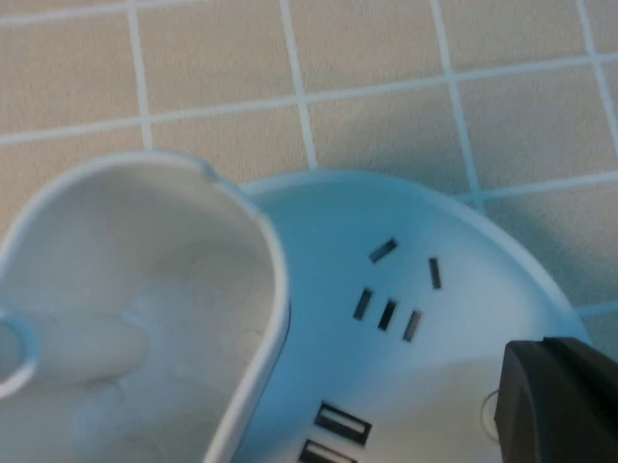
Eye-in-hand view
Depth reading at point (589, 135)?
(A) 39.5 cm
(B) 86.4 cm
(C) 18.1 cm
Answer:
C
Is it the case that point (564, 38) lies farther from the camera than point (378, 222)?
(A) Yes
(B) No
Answer:
A
Compute the norm of the vector from point (378, 222) to point (445, 166).
(A) 2.5 cm
(B) 17.3 cm
(C) 4.8 cm
(D) 9.1 cm
Answer:
C
From this vantage point, how far off is point (548, 166)?
(A) 4.8 cm
(B) 7.4 cm
(C) 17.9 cm
(D) 11.5 cm
Answer:
C
